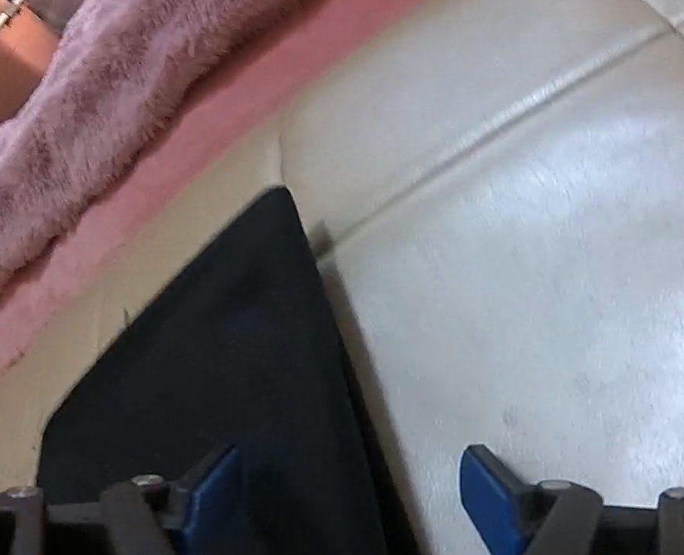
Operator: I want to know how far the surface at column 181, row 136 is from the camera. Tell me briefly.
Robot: Close to 17.1 in.
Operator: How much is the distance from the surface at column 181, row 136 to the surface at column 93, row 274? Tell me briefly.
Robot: 6.0 in or so.
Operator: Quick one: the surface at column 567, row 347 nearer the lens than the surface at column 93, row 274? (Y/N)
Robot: Y
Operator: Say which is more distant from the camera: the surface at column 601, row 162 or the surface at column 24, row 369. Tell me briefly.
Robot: Looks like the surface at column 24, row 369.
